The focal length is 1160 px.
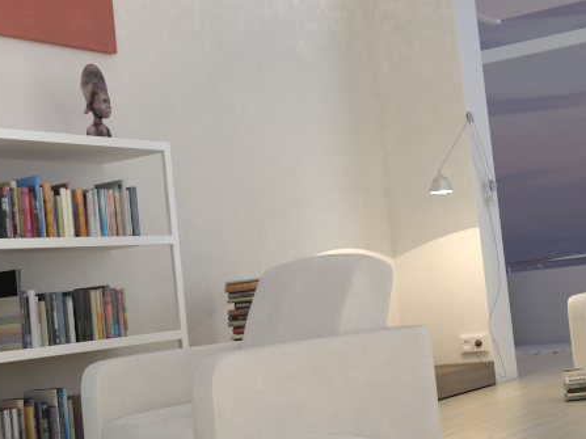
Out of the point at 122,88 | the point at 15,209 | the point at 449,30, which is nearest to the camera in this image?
the point at 15,209

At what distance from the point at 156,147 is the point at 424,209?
2921 mm

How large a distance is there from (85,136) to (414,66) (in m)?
3.45

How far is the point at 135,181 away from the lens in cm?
629

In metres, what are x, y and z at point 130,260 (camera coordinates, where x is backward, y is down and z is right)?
(-6.18, 0.21, -0.84)

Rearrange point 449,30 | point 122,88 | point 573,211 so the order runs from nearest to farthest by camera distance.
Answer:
point 122,88
point 449,30
point 573,211

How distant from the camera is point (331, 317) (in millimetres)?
3918

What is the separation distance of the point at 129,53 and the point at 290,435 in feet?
11.0

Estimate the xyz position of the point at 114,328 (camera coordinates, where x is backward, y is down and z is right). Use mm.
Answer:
(-5476, 502, -817)

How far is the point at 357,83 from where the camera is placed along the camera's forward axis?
27.0 feet

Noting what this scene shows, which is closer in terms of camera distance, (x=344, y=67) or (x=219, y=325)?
(x=219, y=325)

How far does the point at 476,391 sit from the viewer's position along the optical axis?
7.57m

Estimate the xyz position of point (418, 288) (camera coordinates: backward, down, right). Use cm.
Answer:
(-823, 49, 90)

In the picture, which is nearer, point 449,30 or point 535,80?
point 449,30

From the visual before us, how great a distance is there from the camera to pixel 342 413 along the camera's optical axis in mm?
3649

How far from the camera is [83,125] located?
6.03 m

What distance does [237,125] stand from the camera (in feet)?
23.2

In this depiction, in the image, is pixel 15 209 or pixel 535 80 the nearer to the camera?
pixel 15 209

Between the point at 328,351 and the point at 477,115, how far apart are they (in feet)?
15.8

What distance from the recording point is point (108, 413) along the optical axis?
406 cm

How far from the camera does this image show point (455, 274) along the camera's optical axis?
26.4 feet

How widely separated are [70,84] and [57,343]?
147 cm

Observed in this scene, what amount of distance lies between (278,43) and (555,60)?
26.2 feet
